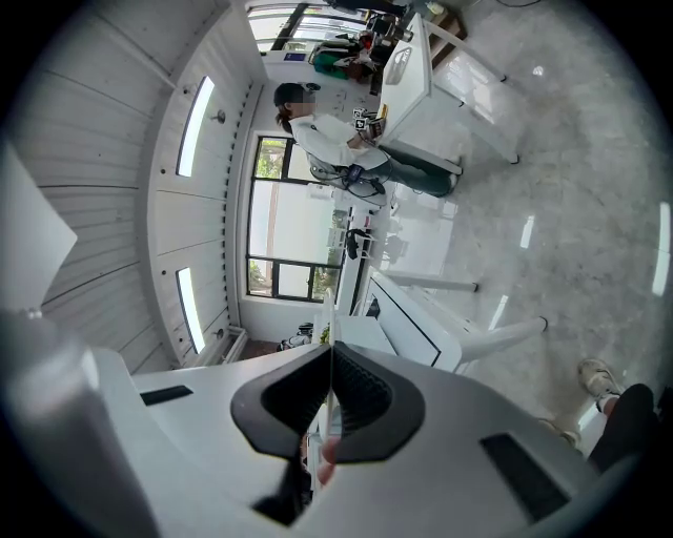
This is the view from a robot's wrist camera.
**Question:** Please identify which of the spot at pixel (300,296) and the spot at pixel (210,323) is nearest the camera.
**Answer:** the spot at pixel (210,323)

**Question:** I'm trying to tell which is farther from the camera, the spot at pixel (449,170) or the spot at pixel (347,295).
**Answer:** the spot at pixel (347,295)

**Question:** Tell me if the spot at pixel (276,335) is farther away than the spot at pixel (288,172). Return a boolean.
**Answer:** true

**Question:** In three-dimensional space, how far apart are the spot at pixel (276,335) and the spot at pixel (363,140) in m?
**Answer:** 4.12 m

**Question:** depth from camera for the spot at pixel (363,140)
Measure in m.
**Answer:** 0.92 m

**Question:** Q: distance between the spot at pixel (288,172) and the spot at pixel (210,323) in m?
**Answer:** 3.41 m

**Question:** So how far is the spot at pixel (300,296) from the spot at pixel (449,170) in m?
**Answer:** 3.61 m

